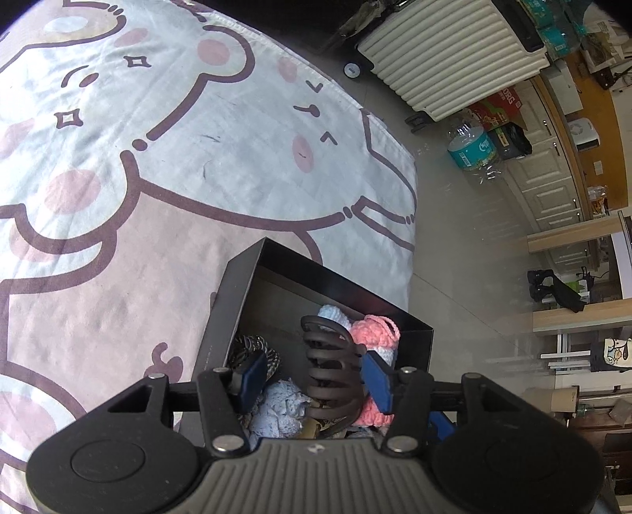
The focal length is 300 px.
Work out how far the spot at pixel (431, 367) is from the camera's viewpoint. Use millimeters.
About 685 mm.
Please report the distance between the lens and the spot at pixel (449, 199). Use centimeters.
86.5 cm, roughly.
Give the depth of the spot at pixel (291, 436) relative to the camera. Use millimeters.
The camera is 198 mm from the spot at pixel (291, 436).
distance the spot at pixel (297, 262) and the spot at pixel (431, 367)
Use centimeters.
About 60.7 cm, straight-line.
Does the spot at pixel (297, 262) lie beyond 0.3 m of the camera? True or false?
false
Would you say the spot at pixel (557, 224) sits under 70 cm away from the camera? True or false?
false
